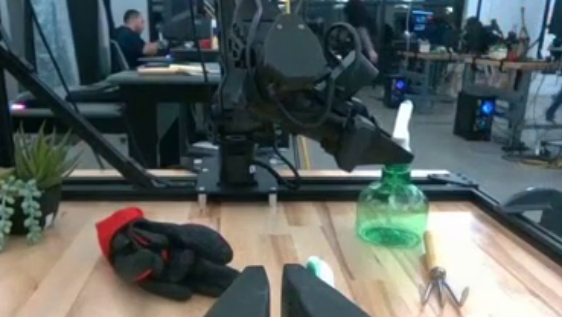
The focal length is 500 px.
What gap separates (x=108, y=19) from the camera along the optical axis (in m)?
5.590

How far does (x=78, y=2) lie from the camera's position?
212.29 inches

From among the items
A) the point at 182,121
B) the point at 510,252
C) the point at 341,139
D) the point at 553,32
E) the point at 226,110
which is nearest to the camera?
the point at 341,139

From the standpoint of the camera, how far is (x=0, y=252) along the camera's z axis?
0.548 metres

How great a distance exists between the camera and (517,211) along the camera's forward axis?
0.699m

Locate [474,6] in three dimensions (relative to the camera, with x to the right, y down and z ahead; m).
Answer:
(2.011, -1.578, 5.566)

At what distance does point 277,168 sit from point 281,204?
0.119 meters

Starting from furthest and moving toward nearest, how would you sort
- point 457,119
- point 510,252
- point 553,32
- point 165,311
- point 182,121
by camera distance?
point 457,119 → point 553,32 → point 182,121 → point 510,252 → point 165,311

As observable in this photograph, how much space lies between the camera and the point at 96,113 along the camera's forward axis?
1.213m

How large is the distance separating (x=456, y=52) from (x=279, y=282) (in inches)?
235.31

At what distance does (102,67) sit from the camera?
5.532m

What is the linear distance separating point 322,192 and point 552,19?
14.773 ft

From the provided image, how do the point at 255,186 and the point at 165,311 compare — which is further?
the point at 255,186

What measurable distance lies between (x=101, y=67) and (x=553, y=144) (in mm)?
4590

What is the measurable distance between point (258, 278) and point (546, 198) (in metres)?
0.709

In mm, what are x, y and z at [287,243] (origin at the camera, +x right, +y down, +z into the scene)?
(6, 106, 614)

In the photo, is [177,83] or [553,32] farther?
[553,32]

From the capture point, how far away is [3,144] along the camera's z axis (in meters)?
0.703

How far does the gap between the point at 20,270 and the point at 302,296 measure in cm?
52.3

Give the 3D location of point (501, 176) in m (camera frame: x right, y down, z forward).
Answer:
(1.728, 0.151, 4.085)

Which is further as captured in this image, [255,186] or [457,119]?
[457,119]

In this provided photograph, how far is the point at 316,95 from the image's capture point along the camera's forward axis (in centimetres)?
55.8

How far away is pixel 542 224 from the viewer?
70.6 centimetres
